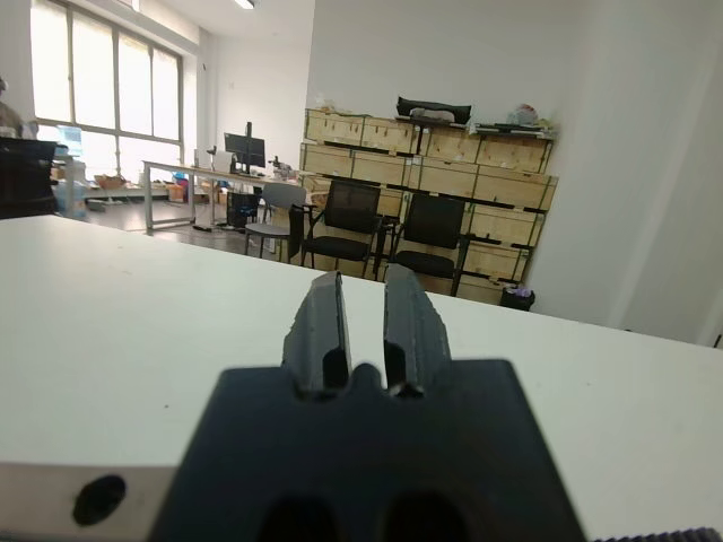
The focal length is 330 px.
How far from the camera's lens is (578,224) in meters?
2.635

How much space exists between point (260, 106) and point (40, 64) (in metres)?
2.395

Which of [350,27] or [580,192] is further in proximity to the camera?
[350,27]

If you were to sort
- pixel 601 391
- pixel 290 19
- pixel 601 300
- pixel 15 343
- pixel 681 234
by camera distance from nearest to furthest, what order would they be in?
pixel 15 343, pixel 601 391, pixel 681 234, pixel 601 300, pixel 290 19

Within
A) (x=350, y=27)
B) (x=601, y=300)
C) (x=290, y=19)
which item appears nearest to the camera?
(x=601, y=300)

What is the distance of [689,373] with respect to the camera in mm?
475

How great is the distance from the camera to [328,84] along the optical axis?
3.253 meters

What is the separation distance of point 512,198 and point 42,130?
5075 millimetres

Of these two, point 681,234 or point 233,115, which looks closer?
point 681,234

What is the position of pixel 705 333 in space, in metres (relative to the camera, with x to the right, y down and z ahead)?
(2.272, 0.302, 2.243)

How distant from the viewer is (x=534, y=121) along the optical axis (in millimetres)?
2843

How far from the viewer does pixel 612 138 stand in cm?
243.3

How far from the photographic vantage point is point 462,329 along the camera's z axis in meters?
0.491

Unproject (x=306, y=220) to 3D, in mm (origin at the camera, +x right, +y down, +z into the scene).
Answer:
(-580, -598, 2903)

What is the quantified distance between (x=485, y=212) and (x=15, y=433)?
9.920 ft

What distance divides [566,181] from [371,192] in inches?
62.87

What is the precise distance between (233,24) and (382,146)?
9.830 feet

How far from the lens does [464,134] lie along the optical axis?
9.703 feet

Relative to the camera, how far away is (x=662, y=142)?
2.179m

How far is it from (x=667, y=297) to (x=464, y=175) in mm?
1740

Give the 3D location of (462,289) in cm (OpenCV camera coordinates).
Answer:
(80.4, 0.0, 302.4)

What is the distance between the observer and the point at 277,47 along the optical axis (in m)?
4.296

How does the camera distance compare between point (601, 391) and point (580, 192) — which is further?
point (580, 192)
